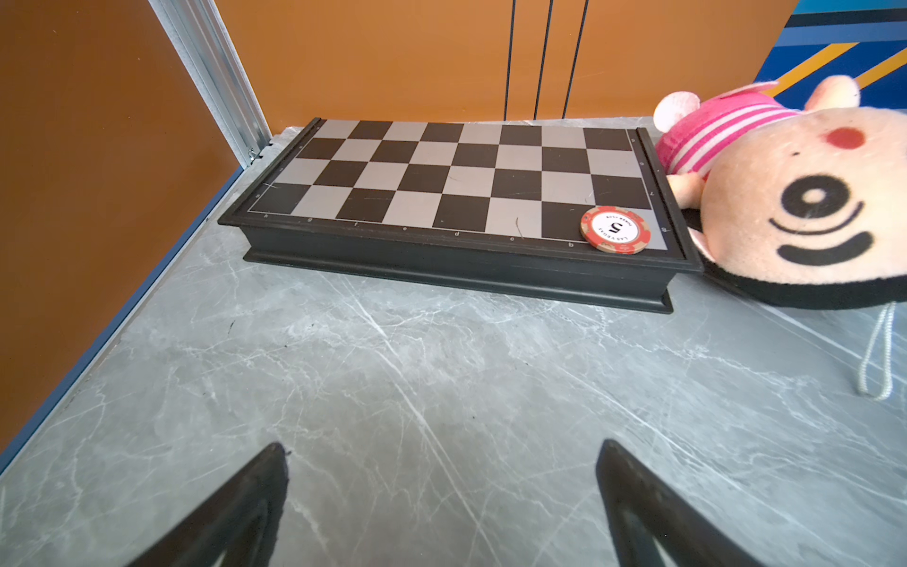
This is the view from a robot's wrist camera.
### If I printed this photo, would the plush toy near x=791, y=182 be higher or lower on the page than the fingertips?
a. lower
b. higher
b. higher

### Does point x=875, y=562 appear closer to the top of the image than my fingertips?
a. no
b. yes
a. no

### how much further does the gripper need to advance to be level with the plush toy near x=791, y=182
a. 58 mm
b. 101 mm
b. 101 mm

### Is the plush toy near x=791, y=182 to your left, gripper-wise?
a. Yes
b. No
b. No

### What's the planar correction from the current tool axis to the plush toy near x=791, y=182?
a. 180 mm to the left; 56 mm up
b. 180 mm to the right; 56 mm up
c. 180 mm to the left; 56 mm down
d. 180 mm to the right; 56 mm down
b. 180 mm to the right; 56 mm up

